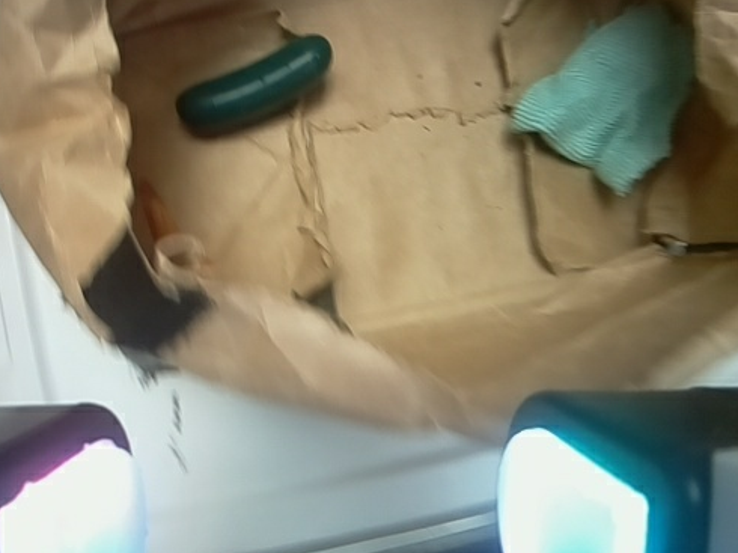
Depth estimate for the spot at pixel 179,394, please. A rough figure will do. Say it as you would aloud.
twenty-three centimetres

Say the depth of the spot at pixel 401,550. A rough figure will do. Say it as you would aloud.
twenty-four centimetres

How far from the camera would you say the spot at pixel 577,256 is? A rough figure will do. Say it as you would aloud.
twenty-four centimetres

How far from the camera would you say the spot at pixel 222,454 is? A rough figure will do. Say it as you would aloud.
twenty-three centimetres

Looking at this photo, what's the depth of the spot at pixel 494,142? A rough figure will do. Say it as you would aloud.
twenty-five centimetres

